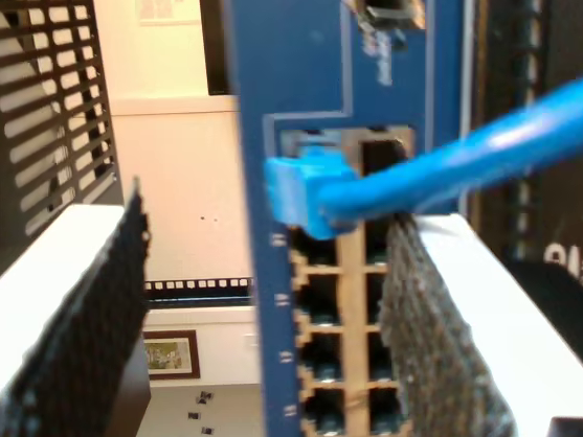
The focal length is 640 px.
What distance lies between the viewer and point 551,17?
10.6 centimetres

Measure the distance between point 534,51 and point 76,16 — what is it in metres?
0.425

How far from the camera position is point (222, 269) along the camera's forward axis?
2492mm

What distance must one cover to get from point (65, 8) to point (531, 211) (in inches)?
16.01

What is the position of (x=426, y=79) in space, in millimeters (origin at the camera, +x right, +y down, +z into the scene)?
(25, -26, 119)

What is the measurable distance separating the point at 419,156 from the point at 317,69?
1.00 inches

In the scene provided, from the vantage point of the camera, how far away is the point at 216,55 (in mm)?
2295

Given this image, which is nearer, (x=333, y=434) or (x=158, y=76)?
(x=333, y=434)

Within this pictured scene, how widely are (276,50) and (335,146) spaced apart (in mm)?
21

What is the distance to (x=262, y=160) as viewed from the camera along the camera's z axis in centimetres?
12.6

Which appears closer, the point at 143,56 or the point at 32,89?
the point at 32,89

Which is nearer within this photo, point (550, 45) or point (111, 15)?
point (550, 45)

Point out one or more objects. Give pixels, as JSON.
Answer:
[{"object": "blue plug", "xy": [300, 193]}, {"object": "bright blue cable", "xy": [484, 147]}]

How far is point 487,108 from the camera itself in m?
0.113

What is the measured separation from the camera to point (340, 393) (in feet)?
0.468

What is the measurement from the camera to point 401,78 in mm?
119

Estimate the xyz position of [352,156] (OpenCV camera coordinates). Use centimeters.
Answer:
(1.2, -1.2, 12.4)

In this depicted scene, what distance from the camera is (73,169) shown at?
43.7 centimetres
